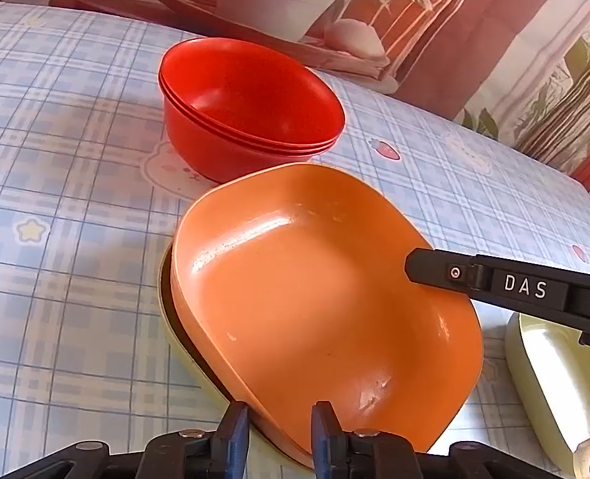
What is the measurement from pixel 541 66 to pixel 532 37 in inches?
2.21

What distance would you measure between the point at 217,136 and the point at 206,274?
0.08 metres

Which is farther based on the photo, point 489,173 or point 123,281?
point 489,173

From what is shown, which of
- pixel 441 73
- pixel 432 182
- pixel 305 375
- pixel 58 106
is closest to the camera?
pixel 305 375

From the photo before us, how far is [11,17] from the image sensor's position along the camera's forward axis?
33.5cm

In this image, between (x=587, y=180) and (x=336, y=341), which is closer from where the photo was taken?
(x=336, y=341)

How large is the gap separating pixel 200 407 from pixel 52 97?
0.23 metres

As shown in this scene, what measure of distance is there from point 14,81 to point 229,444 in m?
0.31

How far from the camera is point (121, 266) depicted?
22.3 centimetres

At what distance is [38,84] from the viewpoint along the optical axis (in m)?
0.29

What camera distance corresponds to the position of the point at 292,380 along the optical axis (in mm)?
189

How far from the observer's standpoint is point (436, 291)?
0.753ft

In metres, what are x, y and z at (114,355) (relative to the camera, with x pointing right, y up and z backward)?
(-0.080, -0.050, -0.191)

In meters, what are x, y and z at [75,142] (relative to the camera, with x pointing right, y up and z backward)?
(-0.134, 0.064, -0.263)

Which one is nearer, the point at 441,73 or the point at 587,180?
the point at 441,73

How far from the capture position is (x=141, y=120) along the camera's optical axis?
302mm

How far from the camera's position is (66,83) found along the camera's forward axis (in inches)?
11.73

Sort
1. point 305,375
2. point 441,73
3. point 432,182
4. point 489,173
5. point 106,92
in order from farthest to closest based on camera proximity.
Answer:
point 441,73, point 489,173, point 432,182, point 106,92, point 305,375

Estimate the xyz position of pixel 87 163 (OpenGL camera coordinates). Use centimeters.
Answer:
(-12.3, 4.8, -25.7)

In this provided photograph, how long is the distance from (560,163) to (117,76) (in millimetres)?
746

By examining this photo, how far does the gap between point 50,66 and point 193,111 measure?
164mm

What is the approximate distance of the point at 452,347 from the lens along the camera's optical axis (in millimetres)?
214

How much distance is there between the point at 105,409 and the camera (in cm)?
17.4
